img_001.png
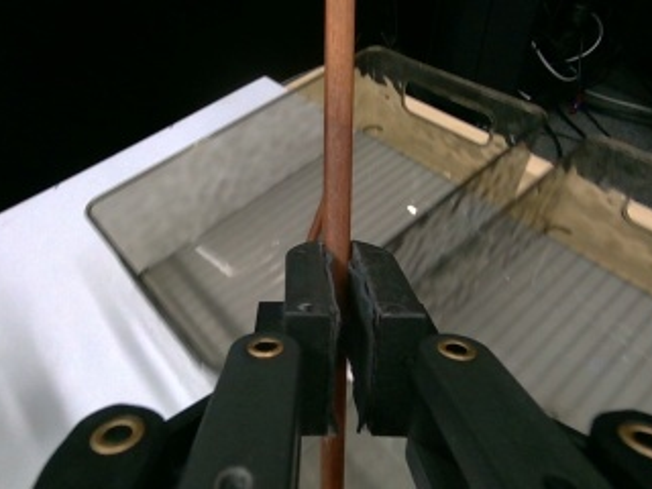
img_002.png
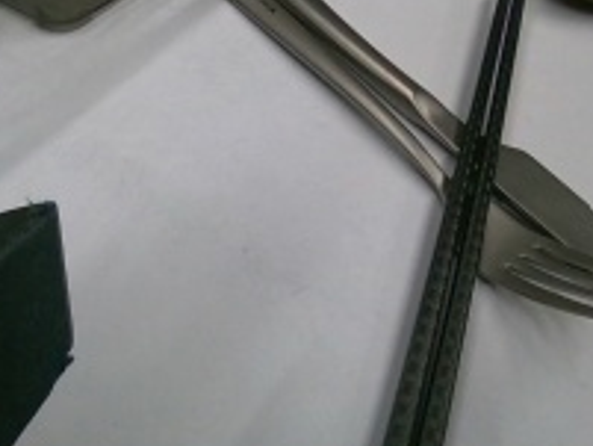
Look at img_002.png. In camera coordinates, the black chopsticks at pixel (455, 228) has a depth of 17.2 cm.
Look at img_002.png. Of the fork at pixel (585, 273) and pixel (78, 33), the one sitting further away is pixel (78, 33).
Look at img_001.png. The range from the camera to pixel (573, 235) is 31.3 cm.
